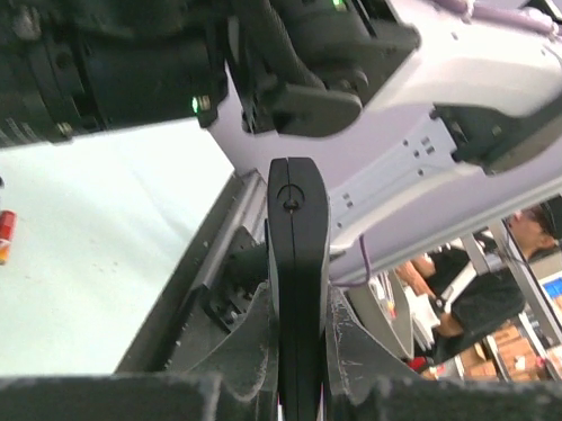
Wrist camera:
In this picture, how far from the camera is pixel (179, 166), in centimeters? Pixel (179, 166) appears at a camera distance of 62.5 centimeters.
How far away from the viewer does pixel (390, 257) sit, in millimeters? Pixel (390, 257) sits 915 millimeters from the camera.
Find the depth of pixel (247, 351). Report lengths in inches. Pixel (247, 351) sits 3.5 inches from the camera.
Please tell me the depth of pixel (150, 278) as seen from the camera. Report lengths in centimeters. Pixel (150, 278) sits 45.8 centimeters from the camera.
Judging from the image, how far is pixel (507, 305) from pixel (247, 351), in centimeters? Going straight from pixel (507, 305) to pixel (247, 351) covers 164.4 centimeters.
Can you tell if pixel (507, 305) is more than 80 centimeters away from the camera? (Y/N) Y
